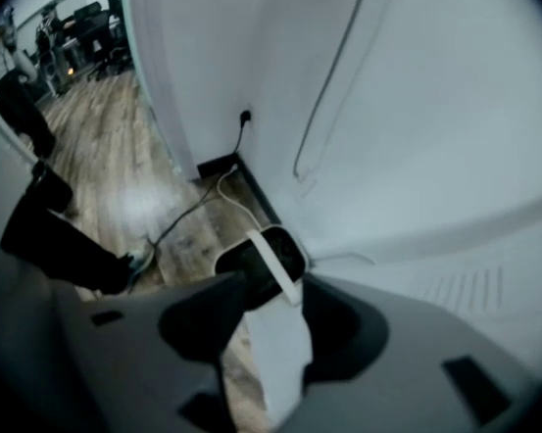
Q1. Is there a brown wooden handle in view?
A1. No.

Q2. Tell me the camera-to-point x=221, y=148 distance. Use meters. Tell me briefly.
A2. Its depth is about 0.578 metres.

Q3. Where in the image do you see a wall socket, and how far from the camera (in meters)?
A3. x=244, y=116, 0.409 metres

